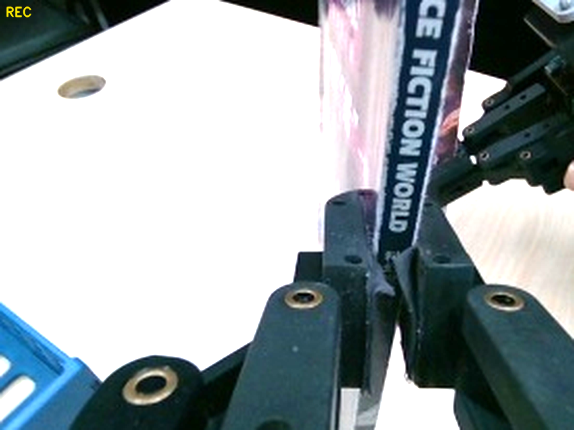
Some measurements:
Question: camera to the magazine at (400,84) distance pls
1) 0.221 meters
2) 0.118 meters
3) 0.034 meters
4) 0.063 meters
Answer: 4) 0.063 meters

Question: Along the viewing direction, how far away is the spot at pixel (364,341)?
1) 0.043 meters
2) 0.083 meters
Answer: 2) 0.083 meters

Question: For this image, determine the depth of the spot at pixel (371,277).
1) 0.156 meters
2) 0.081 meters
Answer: 2) 0.081 meters

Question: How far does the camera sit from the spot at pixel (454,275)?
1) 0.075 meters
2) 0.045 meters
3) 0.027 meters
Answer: 1) 0.075 meters

